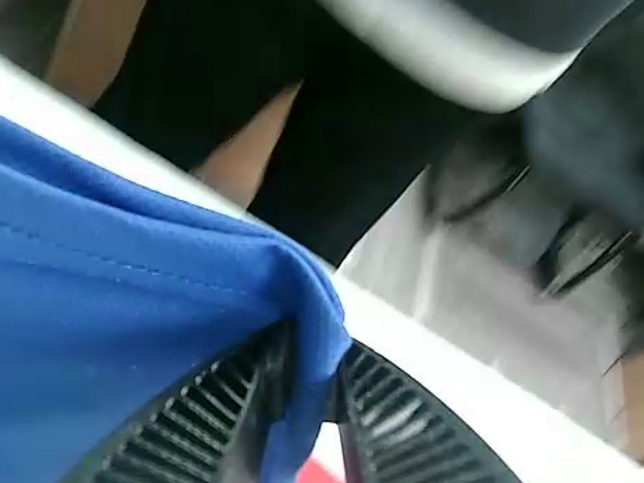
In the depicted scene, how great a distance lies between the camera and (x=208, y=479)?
8.9 centimetres

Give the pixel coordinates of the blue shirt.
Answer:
[35, 281]

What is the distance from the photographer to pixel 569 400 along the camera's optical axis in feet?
5.22

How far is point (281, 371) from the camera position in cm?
12.4

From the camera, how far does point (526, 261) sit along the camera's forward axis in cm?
182.9

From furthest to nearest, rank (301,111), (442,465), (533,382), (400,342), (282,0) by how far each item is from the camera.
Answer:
(533,382), (301,111), (282,0), (400,342), (442,465)

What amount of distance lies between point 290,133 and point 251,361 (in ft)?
1.98

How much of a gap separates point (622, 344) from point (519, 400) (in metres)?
1.64

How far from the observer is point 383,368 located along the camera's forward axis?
116mm

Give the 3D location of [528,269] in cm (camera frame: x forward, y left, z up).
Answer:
(181.1, -60.2, -8.3)

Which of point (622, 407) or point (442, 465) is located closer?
point (442, 465)

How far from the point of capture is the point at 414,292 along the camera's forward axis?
4.969ft

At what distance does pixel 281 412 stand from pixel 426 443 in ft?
0.14

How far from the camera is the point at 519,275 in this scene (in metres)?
1.78

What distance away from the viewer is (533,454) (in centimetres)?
40.9

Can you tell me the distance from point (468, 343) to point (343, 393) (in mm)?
1460

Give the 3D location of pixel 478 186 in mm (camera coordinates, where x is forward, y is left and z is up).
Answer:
(1908, -479, 168)

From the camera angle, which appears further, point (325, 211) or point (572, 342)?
point (572, 342)
